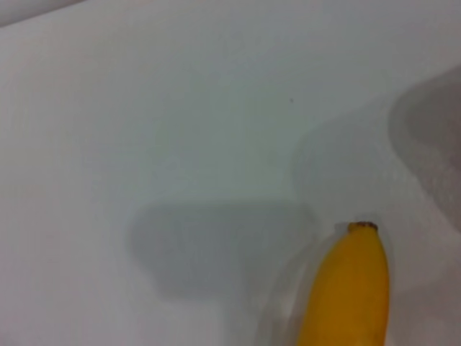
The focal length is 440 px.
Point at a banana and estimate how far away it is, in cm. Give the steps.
Position in the image: (348, 305)
Edge pixels: (313, 284), (388, 284)
Apparent span = 388 - 313 = 75 px
True span ≈ 3.4 cm
Depth = focal length · true span / apparent span = 440 · 3.4 / 75 = 19.9 cm
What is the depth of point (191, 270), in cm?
23.8
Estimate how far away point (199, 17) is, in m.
0.314
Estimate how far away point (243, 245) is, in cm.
24.3
